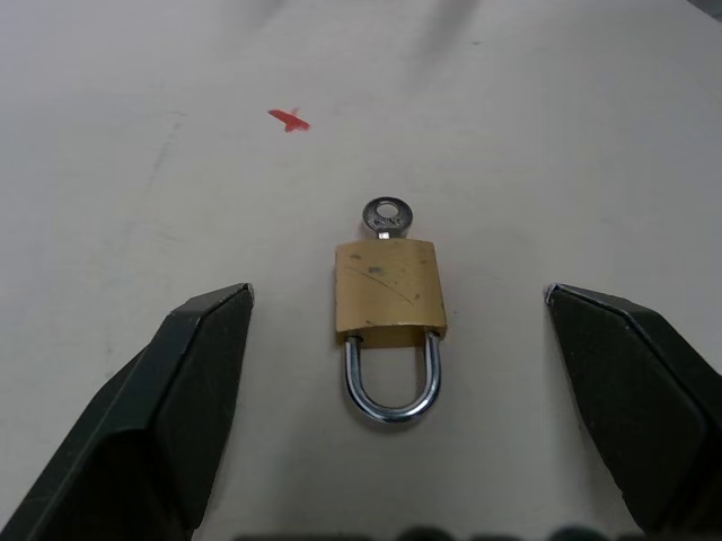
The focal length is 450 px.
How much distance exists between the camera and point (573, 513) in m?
0.080

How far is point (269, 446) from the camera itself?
0.086m

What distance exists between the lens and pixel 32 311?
102 millimetres

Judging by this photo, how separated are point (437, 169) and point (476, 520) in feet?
0.293

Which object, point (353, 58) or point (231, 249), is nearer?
point (231, 249)

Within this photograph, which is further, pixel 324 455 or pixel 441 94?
pixel 441 94

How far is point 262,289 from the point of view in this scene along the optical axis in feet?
0.350

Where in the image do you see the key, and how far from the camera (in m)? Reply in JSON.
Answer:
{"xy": [387, 215], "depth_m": 0.113}

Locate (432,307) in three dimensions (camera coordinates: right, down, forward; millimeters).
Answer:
(15, 7, 92)

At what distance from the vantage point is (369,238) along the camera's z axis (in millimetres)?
115

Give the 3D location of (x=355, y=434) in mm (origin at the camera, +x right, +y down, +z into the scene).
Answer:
(-1, 32, 88)

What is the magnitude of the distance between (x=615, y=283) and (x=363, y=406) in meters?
0.069

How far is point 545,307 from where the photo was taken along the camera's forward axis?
0.104 metres

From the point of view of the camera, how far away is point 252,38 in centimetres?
17.0

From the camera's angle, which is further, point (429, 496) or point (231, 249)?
point (231, 249)

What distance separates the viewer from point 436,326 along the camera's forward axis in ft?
0.292

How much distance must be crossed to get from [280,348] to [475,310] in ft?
0.149

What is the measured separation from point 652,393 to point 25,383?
117mm
